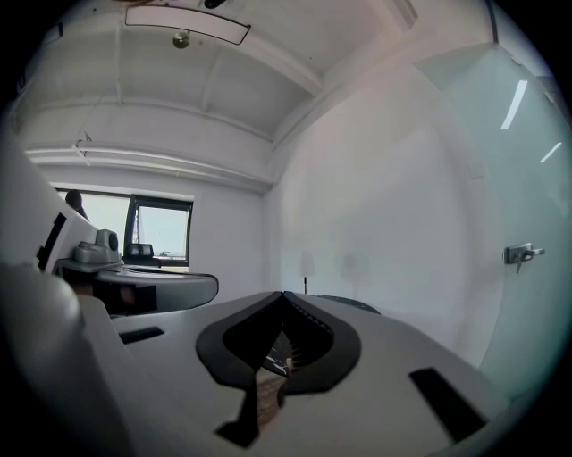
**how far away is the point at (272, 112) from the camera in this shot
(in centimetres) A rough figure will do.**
191

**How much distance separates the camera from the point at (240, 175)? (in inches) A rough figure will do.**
64

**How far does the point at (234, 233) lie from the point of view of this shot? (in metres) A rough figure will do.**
1.91

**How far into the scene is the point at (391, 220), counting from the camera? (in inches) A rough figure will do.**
29

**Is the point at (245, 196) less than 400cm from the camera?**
yes

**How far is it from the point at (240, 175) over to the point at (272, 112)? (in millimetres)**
1387

